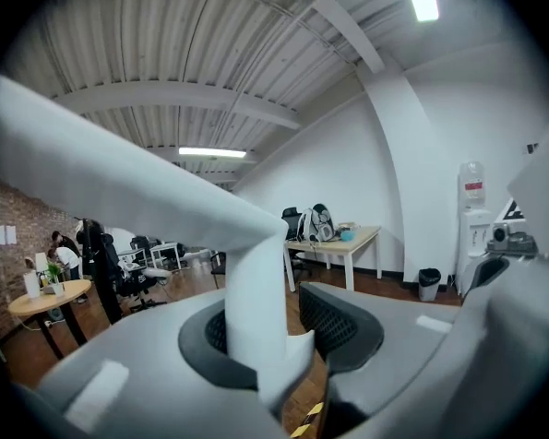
Distance of the spot at <323, 148> from camera < 2.8 m? Answer: yes
Distance of the spot at <325, 135> from camera < 3 m? Answer: yes
Distance of the spot at <301, 173> from camera < 1.2 m? Answer: no
Distance of the spot at <252, 190> from camera < 3 m? Answer: no
Distance of the spot at <205, 105> from camera < 0.7 m? Answer: no
Distance of the spot at <394, 196> from camera < 0.72 m? Answer: no
